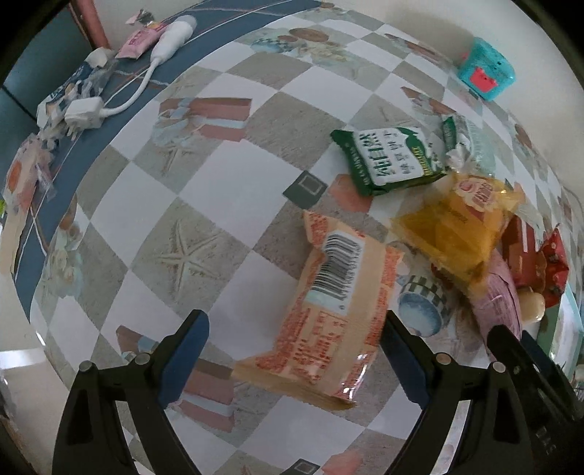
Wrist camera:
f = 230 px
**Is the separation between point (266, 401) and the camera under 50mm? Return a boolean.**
False

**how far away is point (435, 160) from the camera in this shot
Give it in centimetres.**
12.6

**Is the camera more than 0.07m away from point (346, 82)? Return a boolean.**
True

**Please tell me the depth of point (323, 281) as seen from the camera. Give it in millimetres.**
96

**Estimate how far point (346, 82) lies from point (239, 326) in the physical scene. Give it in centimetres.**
22.7

